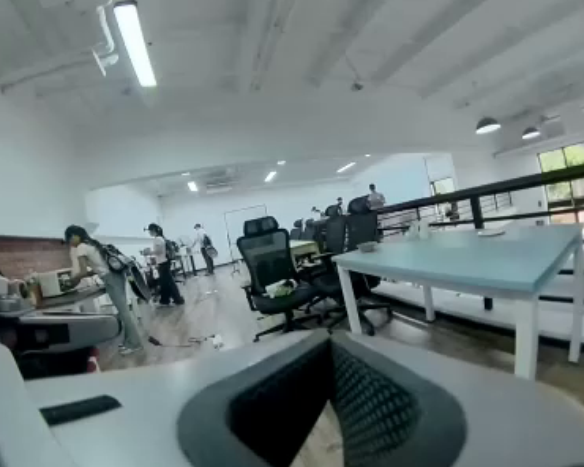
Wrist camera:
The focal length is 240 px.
[request] At what distance from the camera does the point at [467, 30] appear in m? No need to be exact.
[reply] 2.5m
[request] Which one's further back, the point at [261, 130] or the table at [486, 261]?
[reply] The point at [261, 130]
[request] Give the 3D distance separating the table at [486, 261] and the point at [442, 21]. Measure in m. No need to be exact.
[reply] 4.2m
